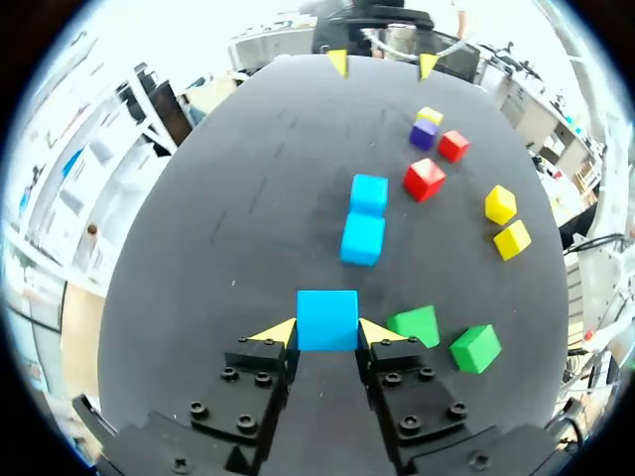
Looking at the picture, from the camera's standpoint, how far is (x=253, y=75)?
16.14 inches

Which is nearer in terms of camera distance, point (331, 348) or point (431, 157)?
point (331, 348)

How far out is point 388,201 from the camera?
0.208 metres

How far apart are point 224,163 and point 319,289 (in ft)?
0.701

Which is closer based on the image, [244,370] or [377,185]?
[244,370]

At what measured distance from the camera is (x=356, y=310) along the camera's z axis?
99mm

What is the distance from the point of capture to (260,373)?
62 millimetres

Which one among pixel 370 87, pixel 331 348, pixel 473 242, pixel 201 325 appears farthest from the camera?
pixel 370 87

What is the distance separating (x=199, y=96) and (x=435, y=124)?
4.060 feet

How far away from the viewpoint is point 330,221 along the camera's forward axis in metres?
0.201

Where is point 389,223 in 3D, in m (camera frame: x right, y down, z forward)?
(0.061, -0.018, 0.197)

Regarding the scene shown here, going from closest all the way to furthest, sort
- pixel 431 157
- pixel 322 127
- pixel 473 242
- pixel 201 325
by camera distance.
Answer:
pixel 201 325 → pixel 473 242 → pixel 431 157 → pixel 322 127

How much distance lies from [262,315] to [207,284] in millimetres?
67

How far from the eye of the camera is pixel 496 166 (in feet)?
0.772

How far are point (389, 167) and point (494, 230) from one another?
0.495 feet

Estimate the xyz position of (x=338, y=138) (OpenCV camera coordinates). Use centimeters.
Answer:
(1.6, -13.9, 25.5)

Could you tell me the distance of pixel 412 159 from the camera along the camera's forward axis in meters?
0.235

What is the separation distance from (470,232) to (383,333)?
0.571 ft

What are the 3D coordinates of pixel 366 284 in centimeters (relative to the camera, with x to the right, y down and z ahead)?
(3.4, 3.6, 17.5)

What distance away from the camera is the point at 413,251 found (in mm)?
184

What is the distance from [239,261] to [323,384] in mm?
134

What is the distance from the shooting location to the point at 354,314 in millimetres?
98

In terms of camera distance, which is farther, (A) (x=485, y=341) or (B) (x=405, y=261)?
(B) (x=405, y=261)
